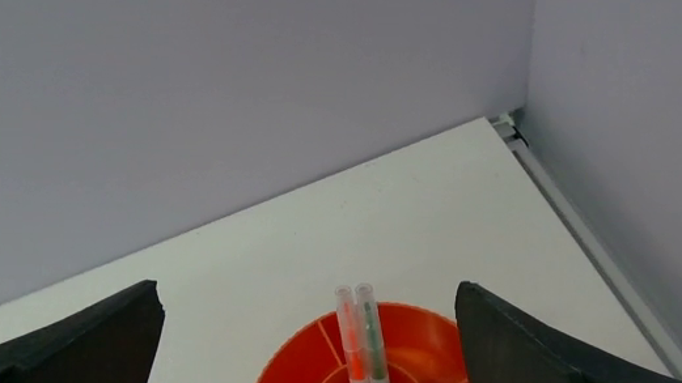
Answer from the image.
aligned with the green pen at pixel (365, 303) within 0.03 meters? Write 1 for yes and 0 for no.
0
